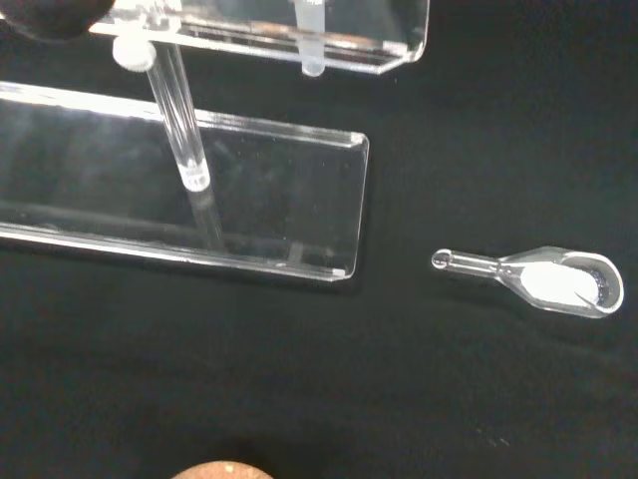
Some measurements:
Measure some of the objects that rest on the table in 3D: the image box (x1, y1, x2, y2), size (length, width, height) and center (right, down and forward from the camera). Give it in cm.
- glass weighing funnel: [432, 246, 624, 318]; [10.3, 3.2, 1.9]; [11.8, 2.1, 34.5] cm

